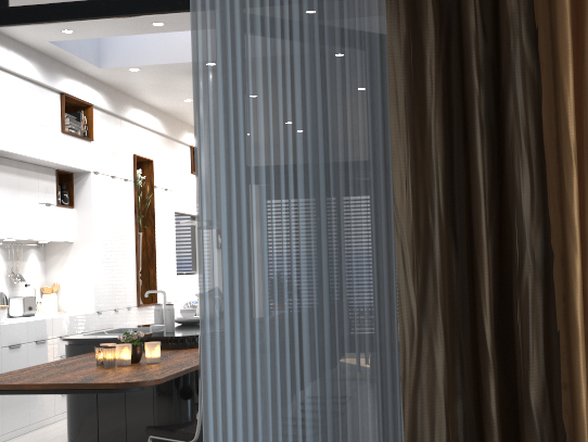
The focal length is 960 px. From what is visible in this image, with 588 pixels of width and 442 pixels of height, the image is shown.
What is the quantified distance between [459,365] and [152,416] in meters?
4.72

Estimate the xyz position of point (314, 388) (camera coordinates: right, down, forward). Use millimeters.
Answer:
(52, 433, 2483)

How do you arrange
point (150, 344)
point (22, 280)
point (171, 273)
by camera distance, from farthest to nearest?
point (171, 273) → point (22, 280) → point (150, 344)

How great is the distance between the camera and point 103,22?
7.75 meters

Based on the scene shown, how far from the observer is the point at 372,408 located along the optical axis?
95.5 inches

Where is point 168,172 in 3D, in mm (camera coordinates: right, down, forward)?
(-1609, -626, 12396)

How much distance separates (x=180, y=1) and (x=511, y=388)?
4.78 feet

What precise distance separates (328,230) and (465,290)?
0.39 m

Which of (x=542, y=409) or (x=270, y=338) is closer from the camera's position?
(x=542, y=409)

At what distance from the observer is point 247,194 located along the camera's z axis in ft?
8.32

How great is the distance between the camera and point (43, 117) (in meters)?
8.84

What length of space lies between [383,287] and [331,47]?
0.64m

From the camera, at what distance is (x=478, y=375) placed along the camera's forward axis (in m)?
2.28

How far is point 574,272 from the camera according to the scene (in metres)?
2.26

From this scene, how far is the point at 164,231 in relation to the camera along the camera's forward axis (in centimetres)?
1212

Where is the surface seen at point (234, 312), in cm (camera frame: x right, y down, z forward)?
(-15, 24, 250)

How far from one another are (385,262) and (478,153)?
366mm

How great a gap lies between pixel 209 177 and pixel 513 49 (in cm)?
85

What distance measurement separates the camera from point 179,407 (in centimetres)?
670

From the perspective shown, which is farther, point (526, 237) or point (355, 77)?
point (355, 77)

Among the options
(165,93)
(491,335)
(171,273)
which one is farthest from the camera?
(171,273)

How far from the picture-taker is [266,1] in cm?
252

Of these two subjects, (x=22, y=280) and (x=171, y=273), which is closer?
(x=22, y=280)
